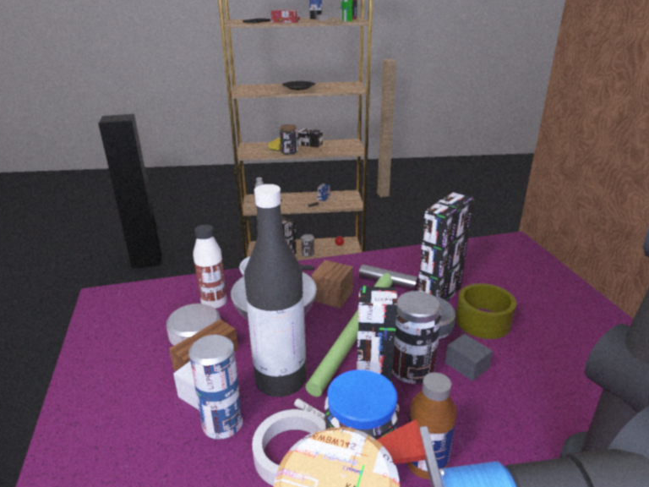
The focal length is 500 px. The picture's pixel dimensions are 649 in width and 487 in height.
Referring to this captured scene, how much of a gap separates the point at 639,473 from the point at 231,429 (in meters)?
0.461

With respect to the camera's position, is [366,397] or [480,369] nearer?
[366,397]

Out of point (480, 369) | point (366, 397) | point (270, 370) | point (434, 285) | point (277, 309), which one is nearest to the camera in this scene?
point (366, 397)

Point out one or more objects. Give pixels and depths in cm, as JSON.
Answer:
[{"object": "bottle", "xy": [209, 268], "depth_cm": 85.6}, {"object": "hammer", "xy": [351, 329], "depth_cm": 80.0}, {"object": "block", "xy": [468, 357], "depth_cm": 72.7}]

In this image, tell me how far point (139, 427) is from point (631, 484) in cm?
56.8

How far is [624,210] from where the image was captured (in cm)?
84.6

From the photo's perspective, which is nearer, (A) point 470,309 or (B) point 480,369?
(B) point 480,369

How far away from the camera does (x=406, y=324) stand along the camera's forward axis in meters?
0.680

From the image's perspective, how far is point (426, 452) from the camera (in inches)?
14.65

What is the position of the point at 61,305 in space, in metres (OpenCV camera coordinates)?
(-1.302, 0.308, 2.483)

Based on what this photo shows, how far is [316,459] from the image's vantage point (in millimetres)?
318

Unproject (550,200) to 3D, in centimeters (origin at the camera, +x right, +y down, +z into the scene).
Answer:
(46.5, -8.7, 103.2)

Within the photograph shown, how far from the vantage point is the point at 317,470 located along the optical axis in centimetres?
31.2

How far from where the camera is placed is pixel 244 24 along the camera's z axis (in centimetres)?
221.4

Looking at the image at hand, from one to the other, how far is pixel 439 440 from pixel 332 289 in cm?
36.8

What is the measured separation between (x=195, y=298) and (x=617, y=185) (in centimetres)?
76.7

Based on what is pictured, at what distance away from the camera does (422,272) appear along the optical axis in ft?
2.844

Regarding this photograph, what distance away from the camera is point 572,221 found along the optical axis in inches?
38.40
